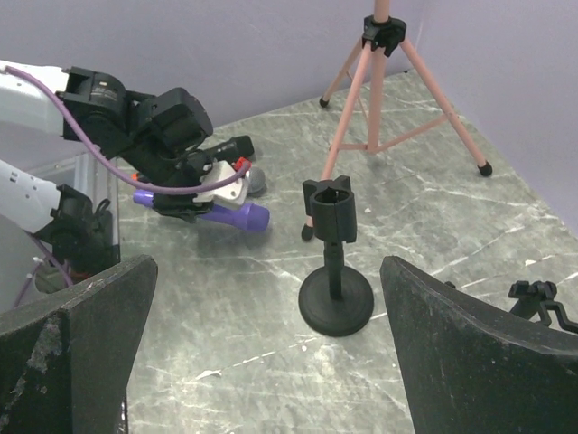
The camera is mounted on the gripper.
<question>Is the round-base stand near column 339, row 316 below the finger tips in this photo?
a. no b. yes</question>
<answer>b. yes</answer>
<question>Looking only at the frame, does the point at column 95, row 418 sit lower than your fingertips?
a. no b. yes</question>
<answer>b. yes</answer>
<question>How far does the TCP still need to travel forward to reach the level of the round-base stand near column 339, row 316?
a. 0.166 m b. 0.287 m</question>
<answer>a. 0.166 m</answer>
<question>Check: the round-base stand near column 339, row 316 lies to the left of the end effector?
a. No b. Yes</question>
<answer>a. No</answer>
